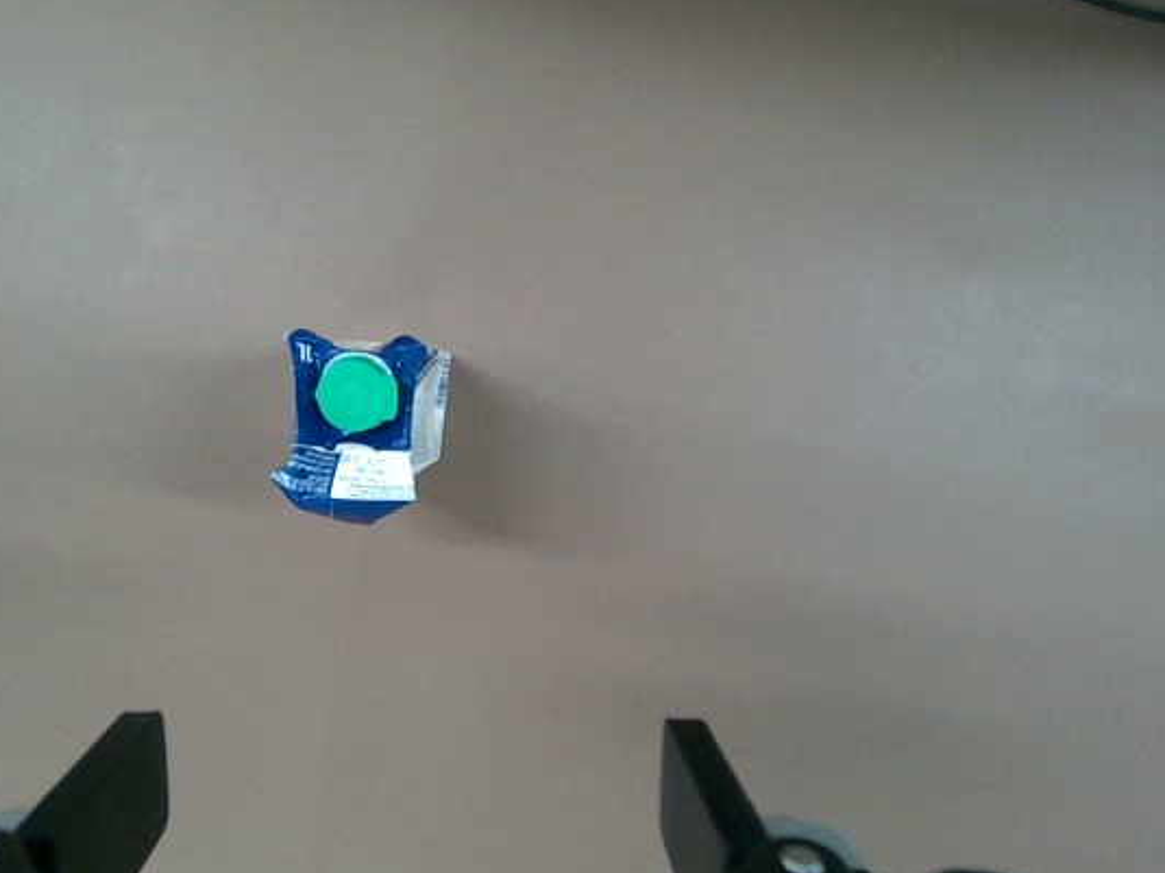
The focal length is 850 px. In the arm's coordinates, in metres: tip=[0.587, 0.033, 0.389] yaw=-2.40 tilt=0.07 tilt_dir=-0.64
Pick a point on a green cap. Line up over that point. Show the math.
Green cap: at (358, 390)
Going straight down, the gripper lands at: (464, 495)
Offset right in the picture ≈ -0.038 m
Offset up in the picture ≈ 0.069 m
Picture right, in the arm's axes = (cos(yaw), sin(yaw)) = (cos(-2.40), sin(-2.40)) = (-0.737, -0.675)
Picture up, in the arm's axes = (-sin(yaw), cos(yaw)) = (0.675, -0.737)
Move = offset right × picture right + offset up × picture up = -0.038 × (-0.737, -0.675) + 0.069 × (0.675, -0.737) = (0.075, -0.025) m
New position = tip + move = (0.587, 0.033) + (0.075, -0.025) = (0.662, 0.008) m
Length of the move = √(0.075² + (-0.025)²) = 0.079 m
Lined up to begin with (within 0.02 m)? 0.079 ≥ 0.02, so no
